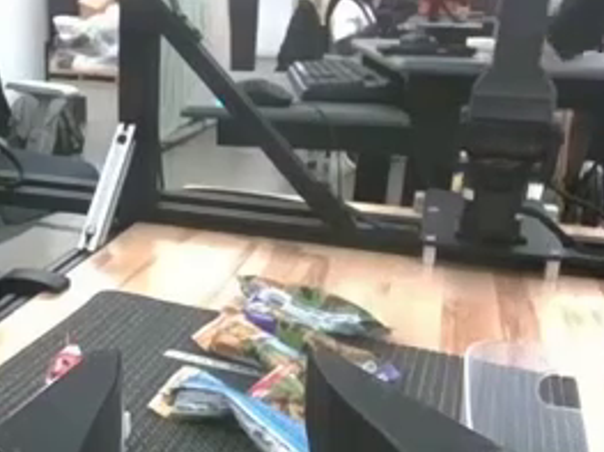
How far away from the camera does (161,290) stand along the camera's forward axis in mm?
628

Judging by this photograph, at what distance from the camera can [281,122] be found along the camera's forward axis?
1243 millimetres

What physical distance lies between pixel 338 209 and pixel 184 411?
1.313 feet

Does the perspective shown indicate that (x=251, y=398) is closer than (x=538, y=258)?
Yes

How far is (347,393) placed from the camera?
0.092 m

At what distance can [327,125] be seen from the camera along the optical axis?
1.253m

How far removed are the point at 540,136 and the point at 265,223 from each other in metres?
0.269

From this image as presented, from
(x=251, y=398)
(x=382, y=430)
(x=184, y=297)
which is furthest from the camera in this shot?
(x=184, y=297)

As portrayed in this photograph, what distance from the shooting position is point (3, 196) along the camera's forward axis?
87.6 cm

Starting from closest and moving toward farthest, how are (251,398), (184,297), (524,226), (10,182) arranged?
(251,398), (184,297), (524,226), (10,182)

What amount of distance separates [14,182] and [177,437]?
581 millimetres

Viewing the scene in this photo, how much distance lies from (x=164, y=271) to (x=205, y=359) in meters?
0.176

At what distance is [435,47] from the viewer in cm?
135.9

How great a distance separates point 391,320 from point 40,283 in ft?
0.955

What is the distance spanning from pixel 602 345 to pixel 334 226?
274 millimetres

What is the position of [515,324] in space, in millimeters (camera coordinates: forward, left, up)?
(635, -164, -79)

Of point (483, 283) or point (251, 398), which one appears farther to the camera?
point (483, 283)

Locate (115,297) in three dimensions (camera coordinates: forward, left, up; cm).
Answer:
(60.3, 15.5, -5.9)

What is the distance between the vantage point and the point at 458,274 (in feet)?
2.424

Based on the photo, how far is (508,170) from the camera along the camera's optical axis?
742 millimetres

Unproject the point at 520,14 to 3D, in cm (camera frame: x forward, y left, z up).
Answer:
(70.6, -18.3, 18.3)

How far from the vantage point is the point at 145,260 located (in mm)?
696

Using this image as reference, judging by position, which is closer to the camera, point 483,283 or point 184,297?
point 184,297
